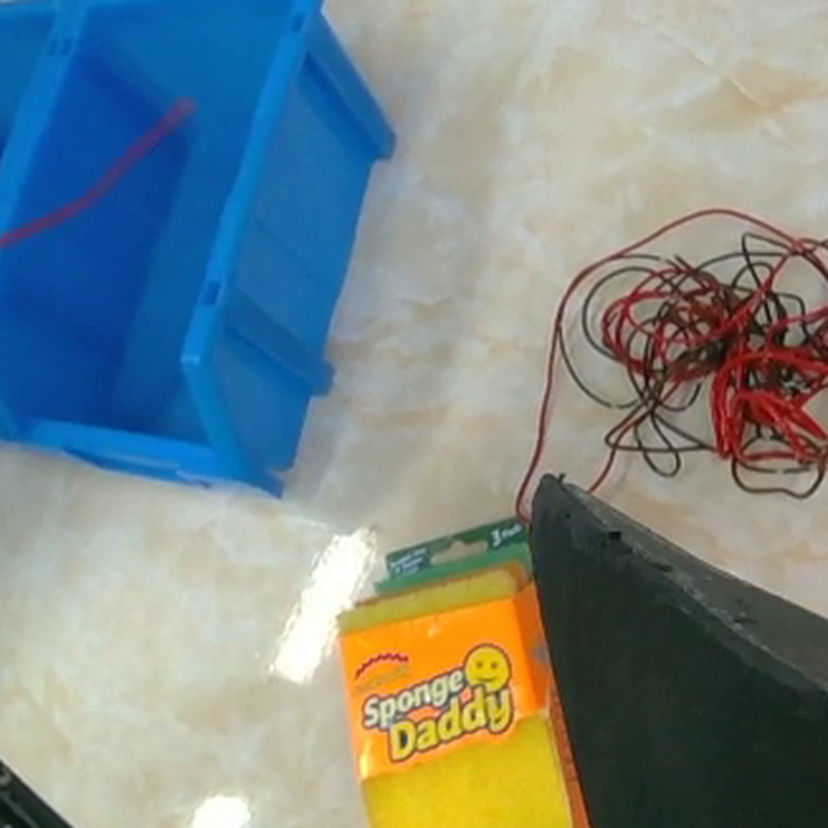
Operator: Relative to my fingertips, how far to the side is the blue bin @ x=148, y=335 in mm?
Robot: 74 millimetres to the left
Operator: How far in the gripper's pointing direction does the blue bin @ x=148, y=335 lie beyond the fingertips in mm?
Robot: 298 millimetres
